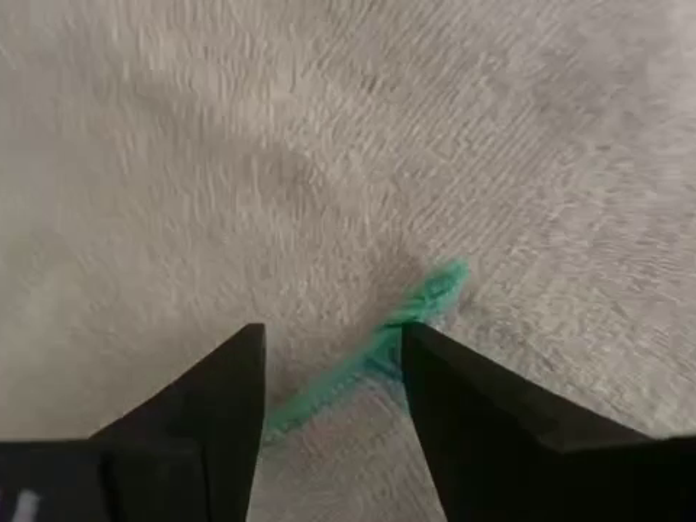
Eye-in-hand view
the nap near (x=258, y=145) lateral offset from the jaws (centimeters; positive means left): +2.0
Vertical gripper aim correction toward the nap near (x=258, y=145) (wrist cam): up
the nap near (x=258, y=145) depth along approach from the jaw tips (centimeters): 3.8
